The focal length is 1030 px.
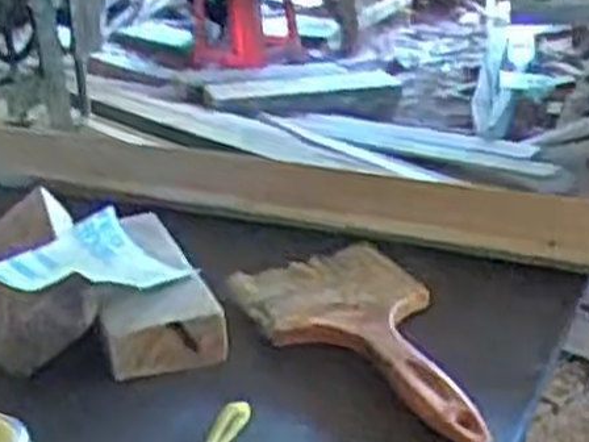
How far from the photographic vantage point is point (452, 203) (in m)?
0.598

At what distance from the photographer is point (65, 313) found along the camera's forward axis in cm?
49.3

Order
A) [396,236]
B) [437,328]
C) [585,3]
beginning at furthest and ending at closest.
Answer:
[585,3] > [396,236] > [437,328]

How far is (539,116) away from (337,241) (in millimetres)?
2366

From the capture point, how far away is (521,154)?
266.0 cm

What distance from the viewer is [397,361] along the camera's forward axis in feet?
1.575

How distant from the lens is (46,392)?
1.562 feet

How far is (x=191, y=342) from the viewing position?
49.7 centimetres

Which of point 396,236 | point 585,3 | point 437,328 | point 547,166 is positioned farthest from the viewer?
point 547,166

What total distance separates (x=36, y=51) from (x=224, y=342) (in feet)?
6.908

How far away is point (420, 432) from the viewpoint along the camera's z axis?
1.444 ft

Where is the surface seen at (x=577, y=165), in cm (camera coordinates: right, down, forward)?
(72.2, -14.2, 264.1)

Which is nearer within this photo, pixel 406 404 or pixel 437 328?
pixel 406 404

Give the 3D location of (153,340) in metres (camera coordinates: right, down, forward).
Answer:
(-0.068, 0.057, 0.494)

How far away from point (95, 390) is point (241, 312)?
0.293 feet

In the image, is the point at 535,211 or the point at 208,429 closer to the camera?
the point at 208,429

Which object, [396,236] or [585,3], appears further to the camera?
[585,3]

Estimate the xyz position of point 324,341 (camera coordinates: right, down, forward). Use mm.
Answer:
(15, 59, 508)

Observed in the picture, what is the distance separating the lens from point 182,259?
0.548 metres

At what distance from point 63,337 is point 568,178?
2222 millimetres

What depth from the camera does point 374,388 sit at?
47.2 centimetres

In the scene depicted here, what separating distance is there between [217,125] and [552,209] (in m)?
2.238

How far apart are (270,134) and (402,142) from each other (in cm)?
45.3
